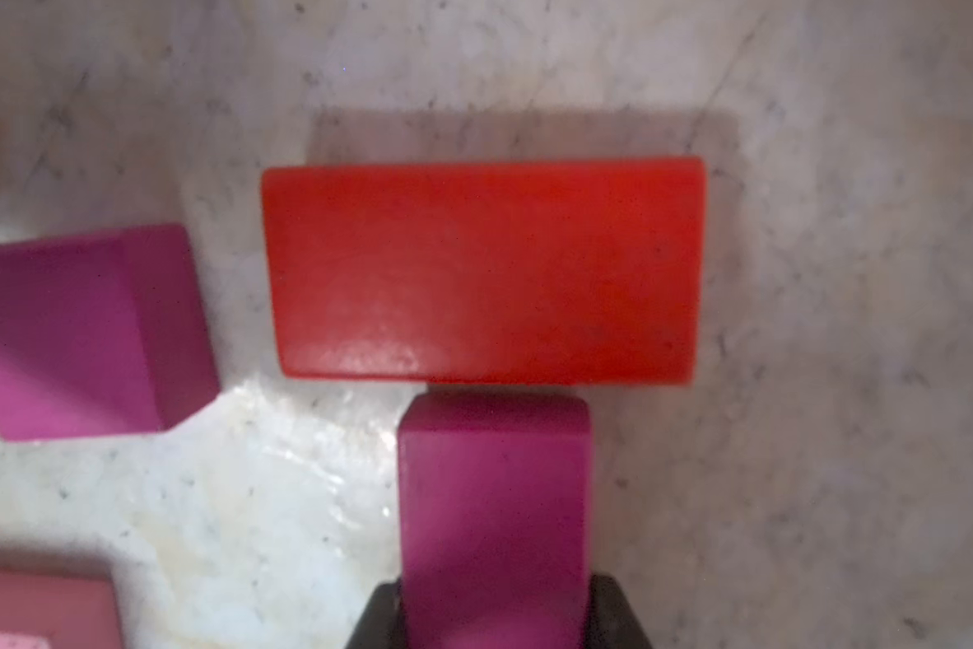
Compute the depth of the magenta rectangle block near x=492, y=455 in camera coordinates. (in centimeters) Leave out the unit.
8.5
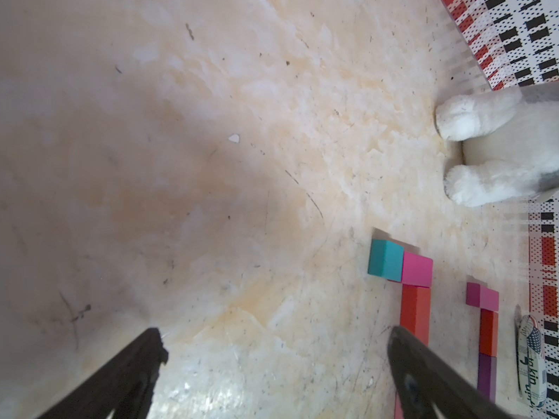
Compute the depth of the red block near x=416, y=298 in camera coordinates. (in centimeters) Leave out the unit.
22.9
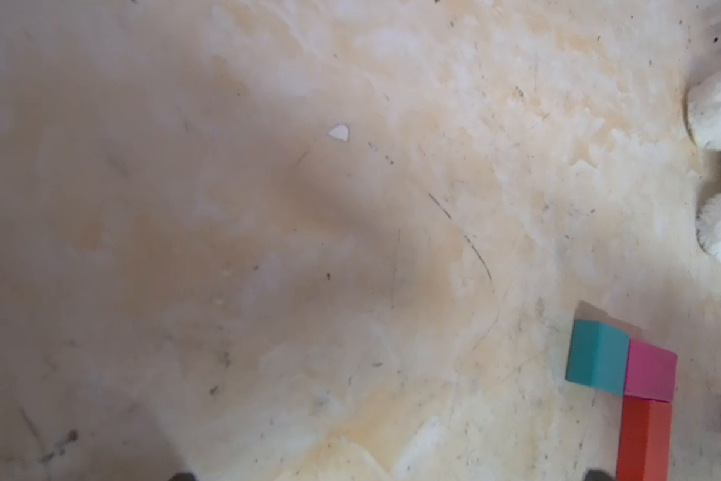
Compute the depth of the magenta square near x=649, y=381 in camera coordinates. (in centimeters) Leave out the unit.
21.8
